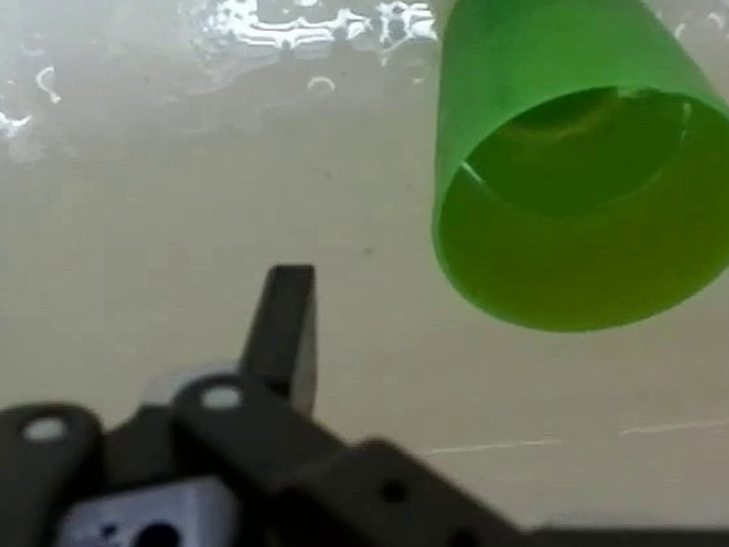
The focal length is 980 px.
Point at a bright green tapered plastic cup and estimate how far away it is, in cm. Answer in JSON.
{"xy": [599, 163], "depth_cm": 27.0}
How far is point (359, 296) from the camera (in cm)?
34.9
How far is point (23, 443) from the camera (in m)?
0.104
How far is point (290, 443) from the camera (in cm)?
10.4
